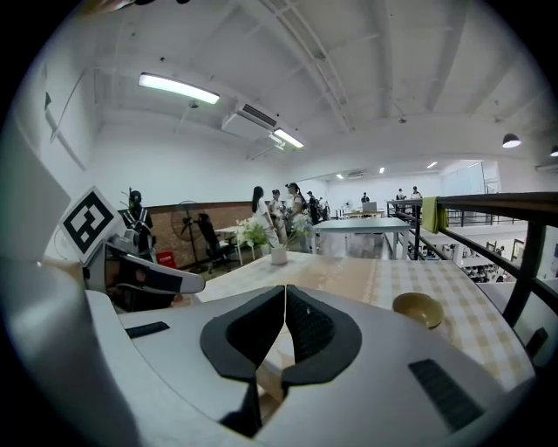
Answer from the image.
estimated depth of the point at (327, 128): 3.27m
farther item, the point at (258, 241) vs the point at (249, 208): the point at (249, 208)
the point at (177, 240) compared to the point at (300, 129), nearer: the point at (177, 240)
